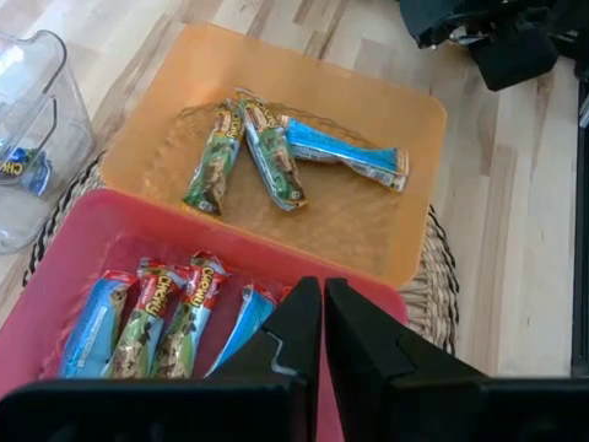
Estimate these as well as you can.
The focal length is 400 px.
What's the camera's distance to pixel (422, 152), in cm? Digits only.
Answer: 38.7
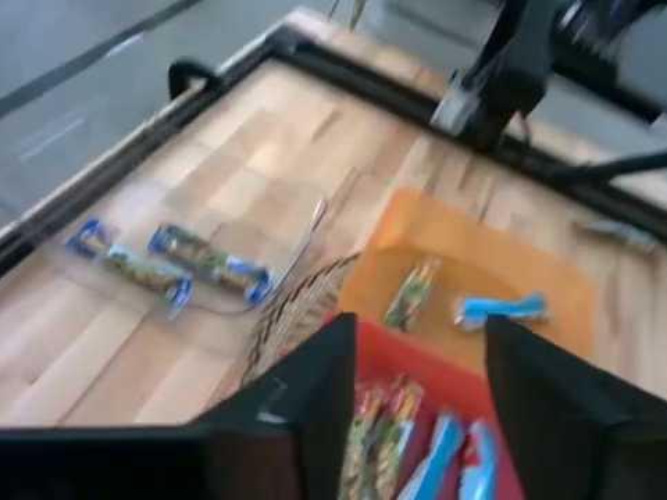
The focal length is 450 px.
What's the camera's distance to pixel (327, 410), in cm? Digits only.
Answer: 7.4
